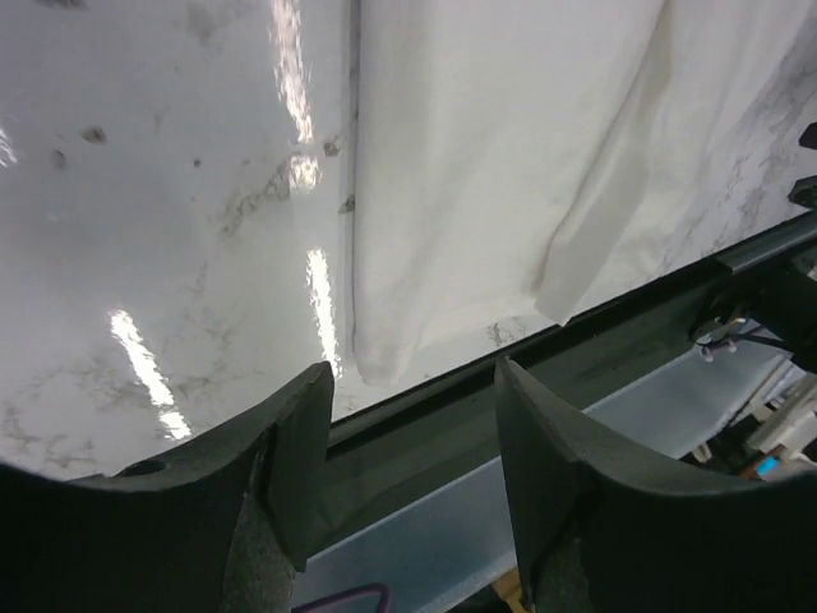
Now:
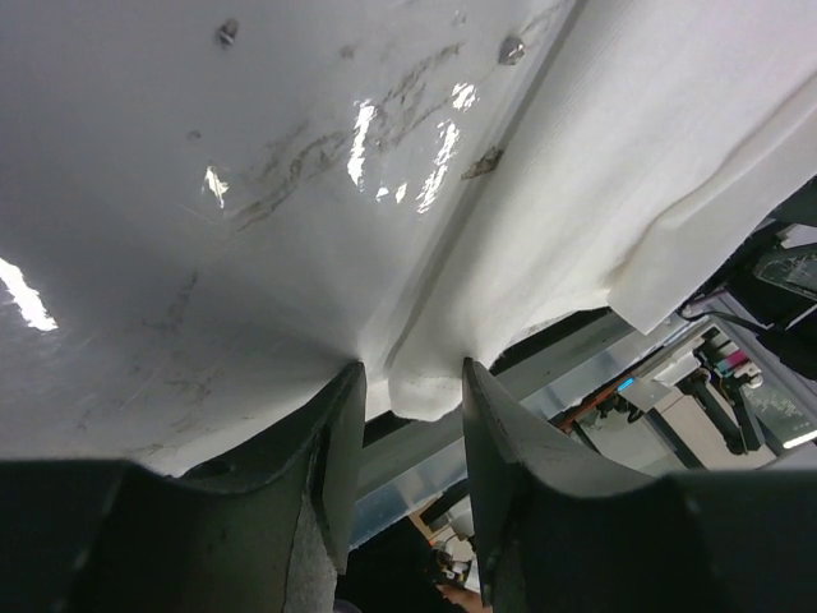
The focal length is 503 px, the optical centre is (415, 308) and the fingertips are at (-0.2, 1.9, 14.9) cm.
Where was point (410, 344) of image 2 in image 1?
[358, 329]
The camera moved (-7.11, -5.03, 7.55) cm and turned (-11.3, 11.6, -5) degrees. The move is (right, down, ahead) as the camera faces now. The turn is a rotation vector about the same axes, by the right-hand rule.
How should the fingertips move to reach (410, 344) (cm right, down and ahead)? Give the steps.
In image 1: (358, 329)
Lens distortion: small
Corrected for the turn = (358, 329) rotated by (11.3, -11.6, 5) degrees = (252, 218)
Disparity in x = 252 - 410 = -158 px
Pixels from centre = 252 - 415 = -163 px
Depth = (focal length · move right - pixels from centre · move ahead) / disparity = (503 · (-7.11) - (-163) · 7.55) / (-158) = (-3576.33 - (-1230.65)) / (-158) = -2345.68 / (-158) = 14.8 cm
Right of the camera = (x - centre x) · depth / focal length = (410 - 415) · 14.8 / 503 = -0.1 cm
Down from the camera = (y - centre y) · depth / focal length = (344 - 308) · 14.8 / 503 = 1.1 cm
From the fingertips = (right, down, depth) - fingertips = (-0.1, 1.1, 14.8) - (-0.2, 1.9, 14.9) = (0.1, -0.8, -0.1) cm
Would the fingertips close on that exact spot? maybe
